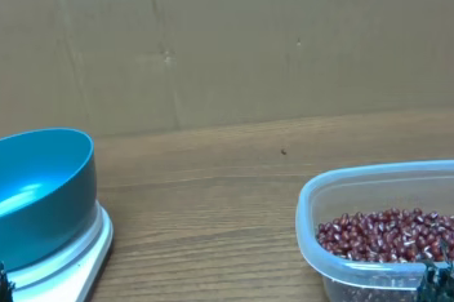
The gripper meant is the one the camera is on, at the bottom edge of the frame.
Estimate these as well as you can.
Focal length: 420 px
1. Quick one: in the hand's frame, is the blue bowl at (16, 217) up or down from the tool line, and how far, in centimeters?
down 11.0
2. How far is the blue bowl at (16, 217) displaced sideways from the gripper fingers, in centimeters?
left 14.8
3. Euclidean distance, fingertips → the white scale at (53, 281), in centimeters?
29.9
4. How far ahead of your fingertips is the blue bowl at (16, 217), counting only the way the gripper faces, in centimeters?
18.3
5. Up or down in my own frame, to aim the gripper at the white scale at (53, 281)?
down
